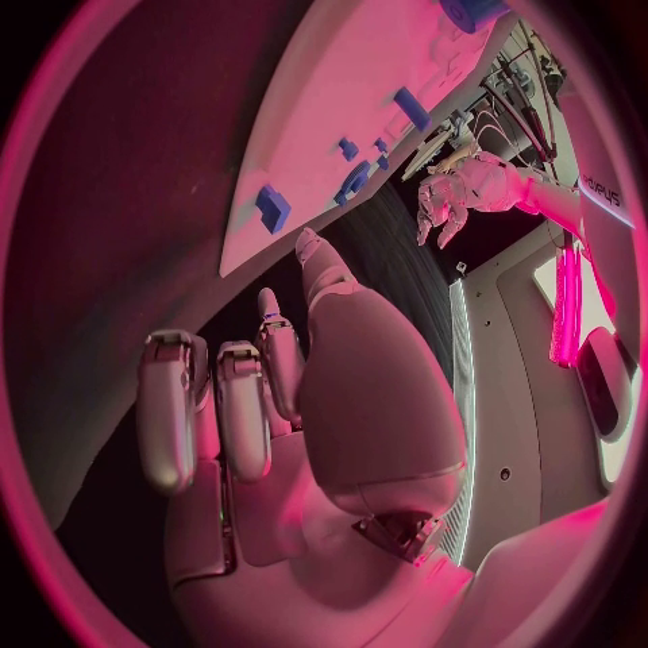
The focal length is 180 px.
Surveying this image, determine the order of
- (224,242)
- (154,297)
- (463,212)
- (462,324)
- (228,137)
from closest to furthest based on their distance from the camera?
(228,137)
(154,297)
(224,242)
(463,212)
(462,324)

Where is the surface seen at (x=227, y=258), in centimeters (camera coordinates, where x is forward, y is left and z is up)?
(16.2, 9.0, 5.2)

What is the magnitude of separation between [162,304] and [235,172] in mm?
104

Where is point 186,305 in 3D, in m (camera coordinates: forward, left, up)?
(0.161, 0.137, 0.015)

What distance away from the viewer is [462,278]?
232.1 cm

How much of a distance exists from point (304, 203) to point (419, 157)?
66.01 inches

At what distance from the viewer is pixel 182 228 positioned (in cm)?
8.7

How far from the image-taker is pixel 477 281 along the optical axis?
2004mm

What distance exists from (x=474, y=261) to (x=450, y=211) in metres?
2.872

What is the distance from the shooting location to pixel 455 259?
2310 mm

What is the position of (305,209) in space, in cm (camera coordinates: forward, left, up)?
(23.5, 1.8, 12.7)

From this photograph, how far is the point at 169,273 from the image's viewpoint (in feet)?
0.336

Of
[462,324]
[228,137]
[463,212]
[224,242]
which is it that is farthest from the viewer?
[462,324]

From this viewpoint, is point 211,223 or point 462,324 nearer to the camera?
point 211,223

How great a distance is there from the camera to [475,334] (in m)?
1.625

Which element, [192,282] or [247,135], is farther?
[192,282]

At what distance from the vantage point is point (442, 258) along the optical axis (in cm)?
240.1

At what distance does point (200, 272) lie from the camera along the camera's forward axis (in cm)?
14.1

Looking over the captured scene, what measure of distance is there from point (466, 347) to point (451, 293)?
98.8 cm

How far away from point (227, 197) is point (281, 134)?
0.052m

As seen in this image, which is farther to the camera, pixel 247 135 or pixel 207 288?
pixel 207 288

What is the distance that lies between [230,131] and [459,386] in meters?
2.072

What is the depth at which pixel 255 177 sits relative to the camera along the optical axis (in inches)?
3.99
